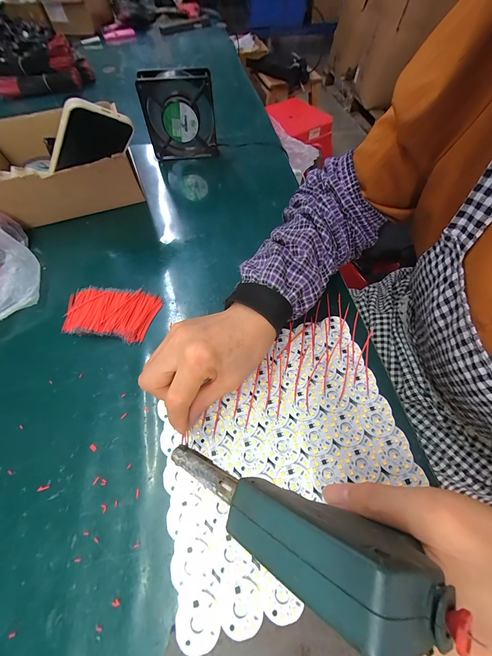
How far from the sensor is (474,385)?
0.689 ft

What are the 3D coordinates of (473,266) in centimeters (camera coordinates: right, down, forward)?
(17.2, -4.7, 19.7)

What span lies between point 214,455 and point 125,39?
1.309 m

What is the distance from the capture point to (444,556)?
0.120m

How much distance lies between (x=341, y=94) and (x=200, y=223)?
7.532 feet

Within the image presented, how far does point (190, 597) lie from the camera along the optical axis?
189 mm

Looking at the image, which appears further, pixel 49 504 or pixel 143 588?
pixel 49 504

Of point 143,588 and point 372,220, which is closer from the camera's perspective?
point 143,588

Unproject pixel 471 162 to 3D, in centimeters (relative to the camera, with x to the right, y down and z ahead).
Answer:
(16.9, -12.4, 19.5)

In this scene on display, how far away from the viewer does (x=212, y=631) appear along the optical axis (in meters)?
0.181

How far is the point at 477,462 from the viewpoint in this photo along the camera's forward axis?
32.1 centimetres

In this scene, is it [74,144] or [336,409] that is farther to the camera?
[74,144]

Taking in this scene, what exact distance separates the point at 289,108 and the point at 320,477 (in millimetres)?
1460

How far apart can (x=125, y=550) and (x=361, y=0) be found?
2646mm

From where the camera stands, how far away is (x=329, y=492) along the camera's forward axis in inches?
6.55

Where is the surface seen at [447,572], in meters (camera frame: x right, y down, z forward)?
(0.090, 0.109, 0.116)

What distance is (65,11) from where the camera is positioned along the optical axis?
0.804m

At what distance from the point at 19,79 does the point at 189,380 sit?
0.904 meters

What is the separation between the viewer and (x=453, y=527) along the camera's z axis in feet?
0.412

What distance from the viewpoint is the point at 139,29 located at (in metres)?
0.943

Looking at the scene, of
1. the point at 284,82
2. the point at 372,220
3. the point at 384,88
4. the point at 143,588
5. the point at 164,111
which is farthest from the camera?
the point at 384,88

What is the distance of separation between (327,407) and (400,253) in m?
0.477

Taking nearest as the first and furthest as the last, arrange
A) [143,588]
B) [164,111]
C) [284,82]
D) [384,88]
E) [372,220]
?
[143,588], [372,220], [164,111], [284,82], [384,88]
